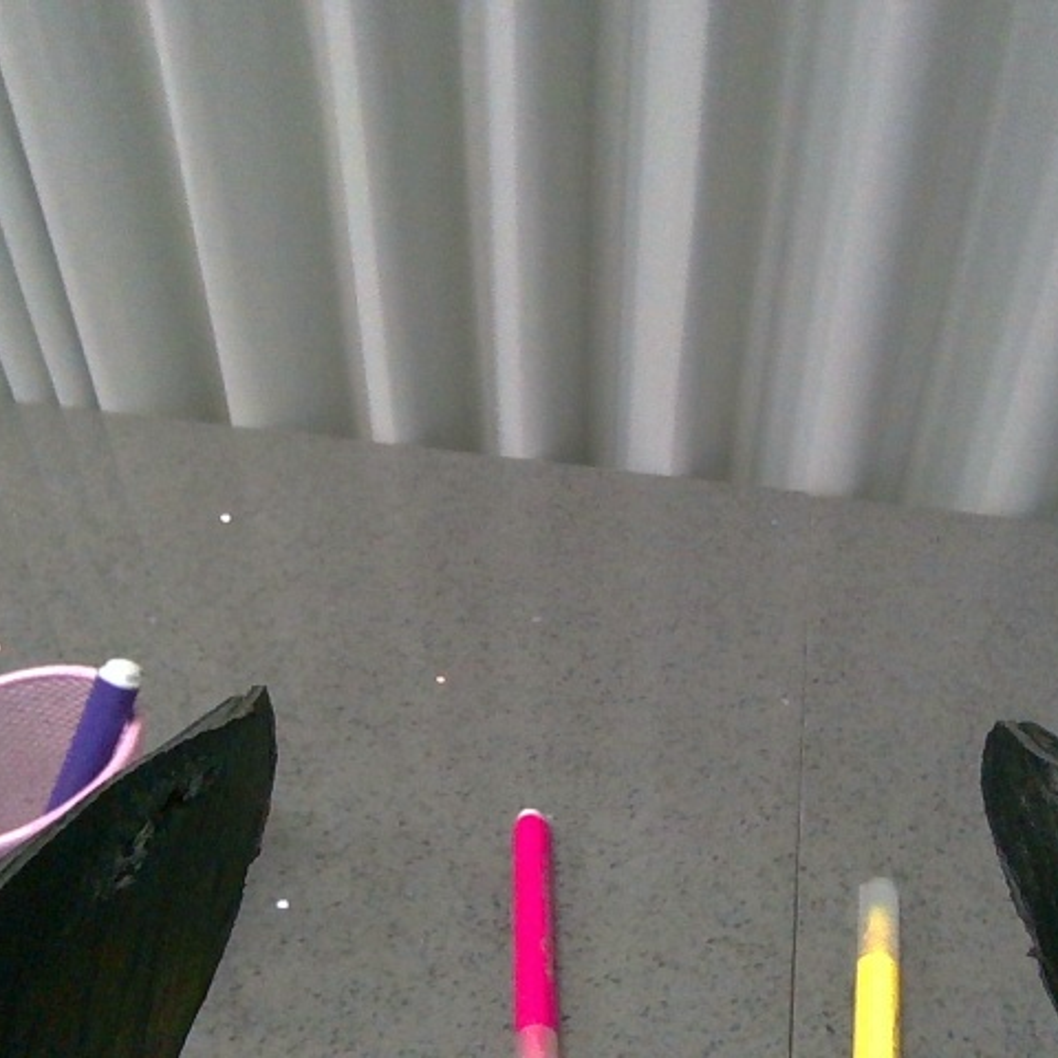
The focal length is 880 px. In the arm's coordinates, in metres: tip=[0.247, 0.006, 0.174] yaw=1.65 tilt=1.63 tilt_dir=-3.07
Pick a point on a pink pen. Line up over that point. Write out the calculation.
Pink pen: pixel (538, 1008)
Spot straight below the gripper: below the image
Gap right in the image ≈ -0.022 m
Gap up in the image ≈ 0.123 m
Image right, in the arm's axes = (cos(yaw), sin(yaw)) = (cos(1.65), sin(1.65)) = (-0.079, 0.997)
Image up, in the arm's axes = (-sin(yaw), cos(yaw)) = (-0.997, -0.079)
Move = gap right × image right + gap up × image up = -0.022 × (-0.079, 0.997) + 0.123 × (-0.997, -0.079) = (-0.121, -0.032) m
Target = tip + move = (0.247, 0.006) + (-0.121, -0.032) = (0.126, -0.026) m
Length of the move = √((-0.121)² + (-0.032)²) = 0.125 m
Lined up before moving (within 0.02 m)? 0.125 ≥ 0.02, so no
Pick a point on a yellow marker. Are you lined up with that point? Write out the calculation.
Yellow marker: pixel (876, 979)
Spot straight below the gripper: below the image
Gap right in the image ≈ 0.101 m
Gap up in the image ≈ 0.132 m
Image right, in the arm's axes = (cos(yaw), sin(yaw)) = (cos(1.65), sin(1.65)) = (-0.079, 0.997)
Image up, in the arm's axes = (-sin(yaw), cos(yaw)) = (-0.997, -0.079)
Move = gap right × image right + gap up × image up = 0.101 × (-0.079, 0.997) + 0.132 × (-0.997, -0.079) = (-0.140, 0.090) m
Target = tip + move = (0.247, 0.006) + (-0.140, 0.090) = (0.107, 0.096) m
Length of the move = √((-0.140)² + 0.090²) = 0.166 m
Lined up (within 0.02 m)? 0.166 ≥ 0.02, so no
